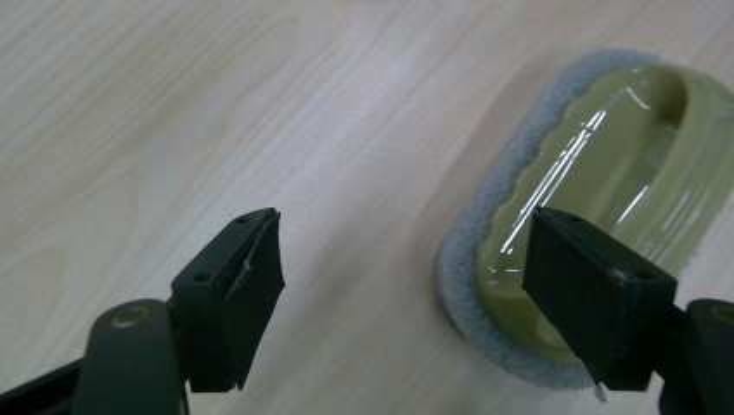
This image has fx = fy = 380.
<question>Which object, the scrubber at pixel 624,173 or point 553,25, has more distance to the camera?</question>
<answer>Point 553,25</answer>
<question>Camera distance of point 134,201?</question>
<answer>0.156 metres</answer>
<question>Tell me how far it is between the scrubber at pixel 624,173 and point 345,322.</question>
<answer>0.117 metres</answer>
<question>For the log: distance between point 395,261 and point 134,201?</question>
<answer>0.112 metres</answer>
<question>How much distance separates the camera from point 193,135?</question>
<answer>0.159 metres</answer>
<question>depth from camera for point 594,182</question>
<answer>0.132 metres</answer>
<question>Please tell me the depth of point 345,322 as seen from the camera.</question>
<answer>0.154 metres</answer>
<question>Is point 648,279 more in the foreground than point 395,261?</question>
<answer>Yes</answer>
